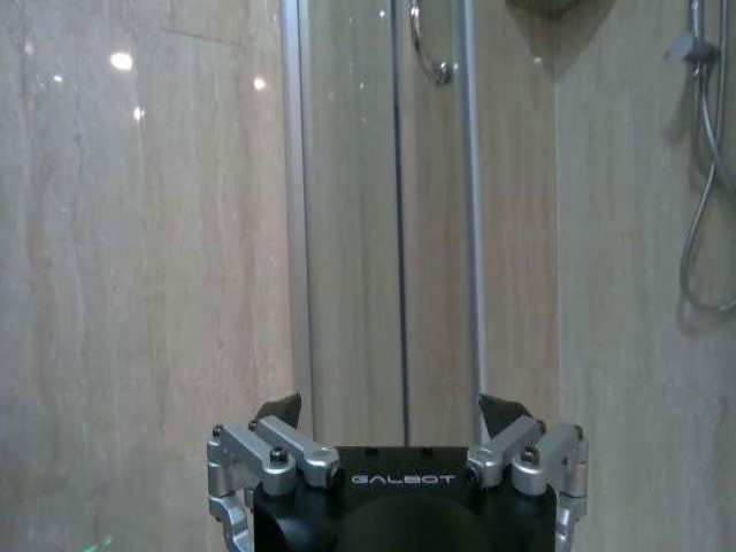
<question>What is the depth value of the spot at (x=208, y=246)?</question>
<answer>About 73 centimetres</answer>
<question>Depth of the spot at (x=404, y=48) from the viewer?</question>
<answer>About 47 centimetres</answer>
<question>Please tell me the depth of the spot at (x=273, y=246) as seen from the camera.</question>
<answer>About 79 centimetres</answer>
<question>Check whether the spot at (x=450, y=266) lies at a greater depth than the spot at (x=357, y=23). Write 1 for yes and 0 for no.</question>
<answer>1</answer>
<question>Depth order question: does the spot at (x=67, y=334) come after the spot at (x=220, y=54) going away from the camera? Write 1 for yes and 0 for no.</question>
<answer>0</answer>
